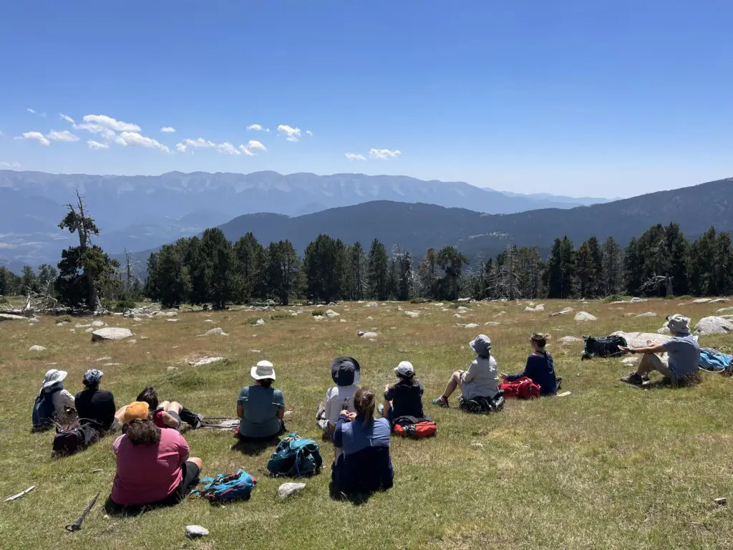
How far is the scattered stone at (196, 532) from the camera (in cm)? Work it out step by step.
Edges: (185, 533), (209, 531)
True size ≈ 36.1 cm
Size in the image = √((209 − 185)² + (533 − 531)²) = 24 px
Focal length ≈ 420 px
Depth = focal length × true size ÷ size in the image = 420 × 36.1 ÷ 24 = 631.8 cm
